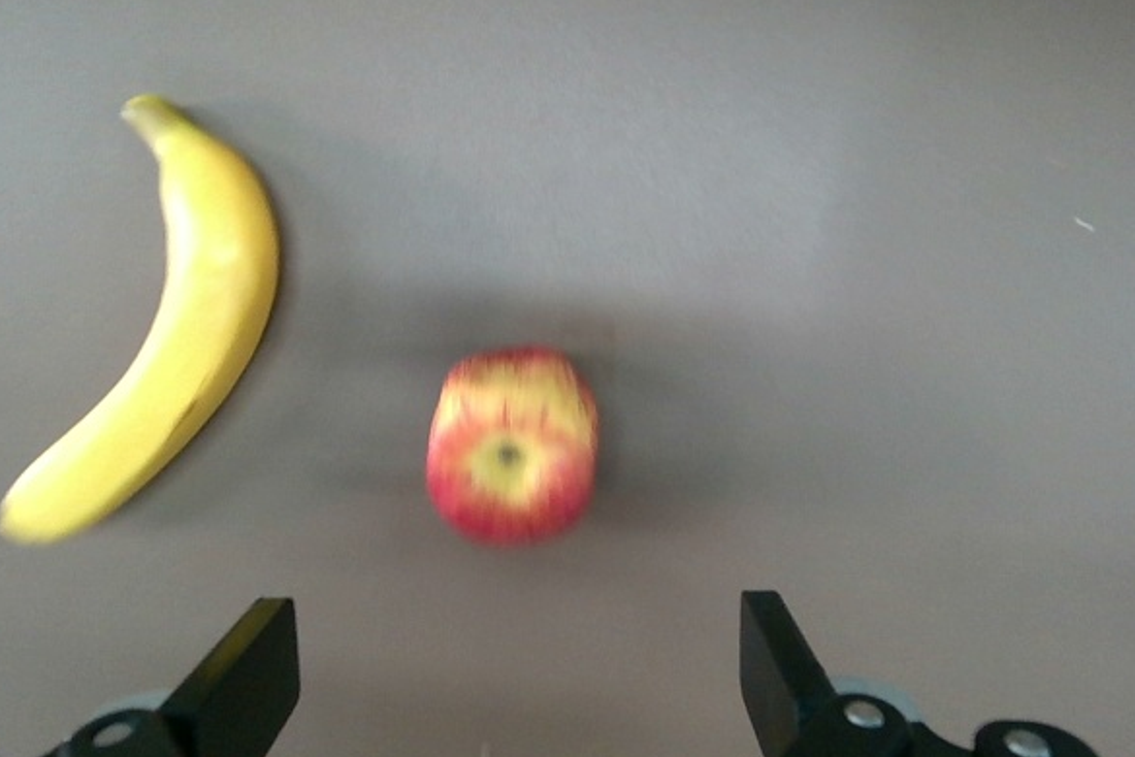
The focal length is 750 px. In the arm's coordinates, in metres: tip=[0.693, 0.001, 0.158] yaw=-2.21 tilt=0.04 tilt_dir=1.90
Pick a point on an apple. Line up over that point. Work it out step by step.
Apple: at (515, 426)
Spot straight below the gripper: (551, 450)
Gap right in the picture ~ -0.014 m
Gap up in the picture ~ 0.009 m
Picture right, in the arm's axes = (cos(yaw), sin(yaw)) = (cos(-2.21), sin(-2.21)) = (-0.597, -0.803)
Picture up, in the arm's axes = (-sin(yaw), cos(yaw)) = (0.803, -0.597)
Move = gap right * picture right + gap up * picture up = -0.014 * (-0.597, -0.803) + 0.009 * (0.803, -0.597) = (0.016, 0.006) m
New position = tip + move = (0.693, 0.001) + (0.016, 0.006) = (0.709, 0.007) m
Distance to move = sqrt(0.016**2 + 0.006**2) = 0.017 m
Lined up before moving (within 0.02 m)? 0.017 < 0.02, so yes
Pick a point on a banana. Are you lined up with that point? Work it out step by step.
Banana: at (222, 274)
Spot straight below the gripper: (551, 450)
Gap right in the picture ~ -0.130 m
Gap up in the picture ~ 0.069 m
Picture right, in the arm's axes = (cos(yaw), sin(yaw)) = (cos(-2.21), sin(-2.21)) = (-0.597, -0.803)
Picture up, in the arm's axes = (-sin(yaw), cos(yaw)) = (0.803, -0.597)
Move = gap right * picture right + gap up * picture up = -0.130 * (-0.597, -0.803) + 0.069 * (0.803, -0.597) = (0.133, 0.063) m
New position = tip + move = (0.693, 0.001) + (0.133, 0.063) = (0.826, 0.064) m
Distance to move = sqrt(0.133**2 + 0.063**2) = 0.147 m
Lined up (within 0.02 m)? 0.147 >= 0.02, so no
